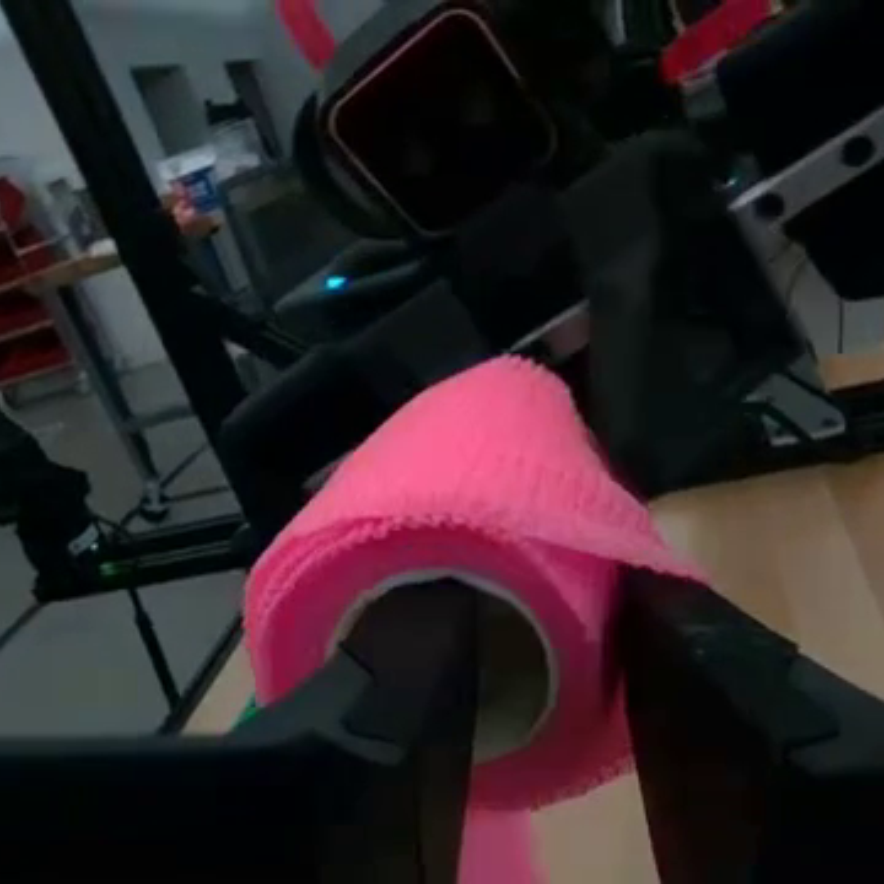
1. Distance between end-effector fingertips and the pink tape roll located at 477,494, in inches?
0.9 in
